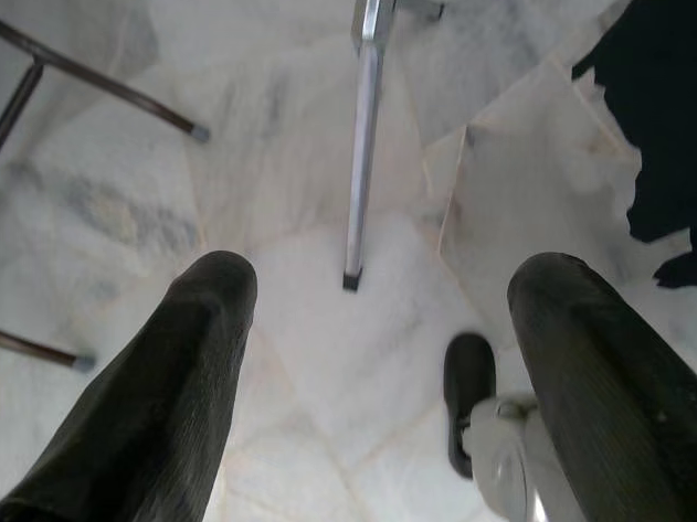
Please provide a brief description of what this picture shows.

The picture shows a downward view of a pale, marble-like floor with thin metal legs standing on it, two dark gripper fingers in the foreground, and a black shape at the upper right.

How far away does the surface at (73, 220) sit from the point where this was shot? I need it in cm.

70.1

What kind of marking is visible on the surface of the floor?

The floor has grey, marble-like veining.

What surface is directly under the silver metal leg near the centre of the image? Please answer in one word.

Floor

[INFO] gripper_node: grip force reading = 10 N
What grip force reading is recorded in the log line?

The recorded grip force reading is 10 N.

